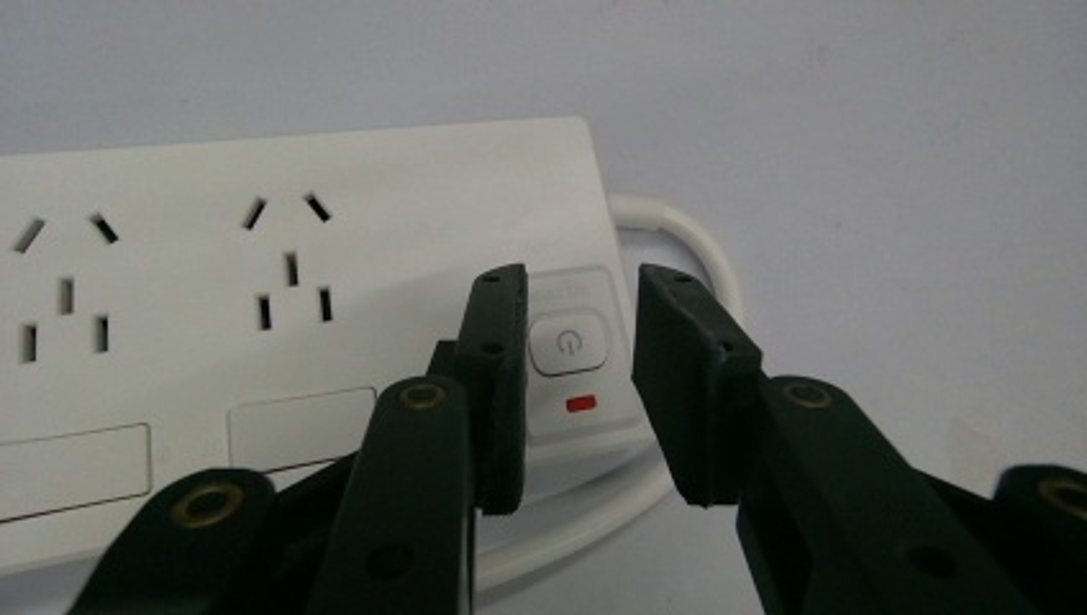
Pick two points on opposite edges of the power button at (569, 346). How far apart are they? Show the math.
Real size ≈ 1.4 cm
Opposite edges: (569, 313), (569, 372)
Size in the image = 372 − 313 = 59 px
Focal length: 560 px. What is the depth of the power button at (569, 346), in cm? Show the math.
Depth = focal length × real size / size in the image = 560 × 1.4 / 59 = 13.3 cm
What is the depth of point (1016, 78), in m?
0.21
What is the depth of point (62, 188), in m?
0.12
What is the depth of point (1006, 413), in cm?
17.1
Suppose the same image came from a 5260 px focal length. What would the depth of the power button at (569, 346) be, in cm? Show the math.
Depth = focal length × real size / size in the image = 5260 × 1.4 / 59 = 124.8 cm
